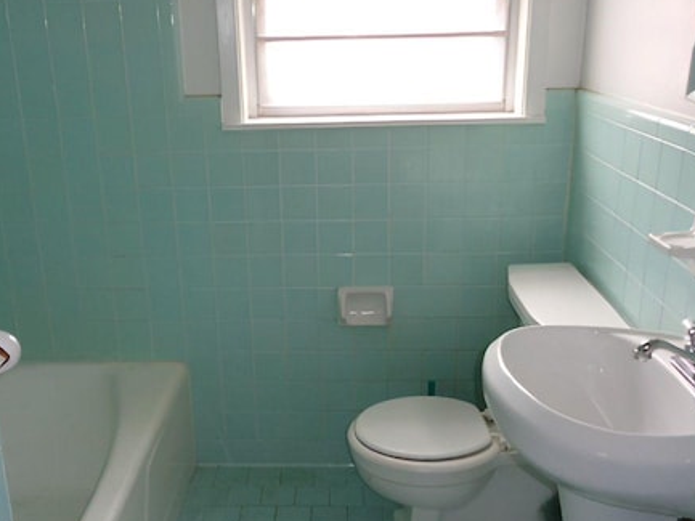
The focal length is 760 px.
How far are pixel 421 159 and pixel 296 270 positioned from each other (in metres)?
0.52

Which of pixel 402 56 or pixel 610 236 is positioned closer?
pixel 610 236

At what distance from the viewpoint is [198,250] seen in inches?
94.1

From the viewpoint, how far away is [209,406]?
2558 millimetres

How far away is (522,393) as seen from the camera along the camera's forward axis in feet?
4.17

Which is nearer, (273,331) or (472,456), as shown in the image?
(472,456)

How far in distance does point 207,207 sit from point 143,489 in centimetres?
86

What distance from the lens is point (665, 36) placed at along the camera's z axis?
167 centimetres

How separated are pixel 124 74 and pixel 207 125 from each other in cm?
29

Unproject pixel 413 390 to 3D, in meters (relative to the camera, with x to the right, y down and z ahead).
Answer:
(0.22, 0.43, 2.55)

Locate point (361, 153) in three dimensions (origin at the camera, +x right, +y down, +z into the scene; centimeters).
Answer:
(4, -32, 231)

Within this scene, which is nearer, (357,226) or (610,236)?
(610,236)

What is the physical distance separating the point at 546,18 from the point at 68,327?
5.81 feet

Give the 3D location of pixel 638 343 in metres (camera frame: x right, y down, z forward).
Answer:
(0.55, 0.16, 1.50)

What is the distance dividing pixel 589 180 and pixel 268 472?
4.62 ft

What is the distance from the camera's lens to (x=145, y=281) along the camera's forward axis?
7.95 ft

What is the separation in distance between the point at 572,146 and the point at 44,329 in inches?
69.7

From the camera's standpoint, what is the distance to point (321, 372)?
2531mm

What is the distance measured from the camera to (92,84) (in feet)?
7.33

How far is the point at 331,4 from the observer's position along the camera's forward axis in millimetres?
2365

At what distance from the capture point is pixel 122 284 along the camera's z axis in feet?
7.96
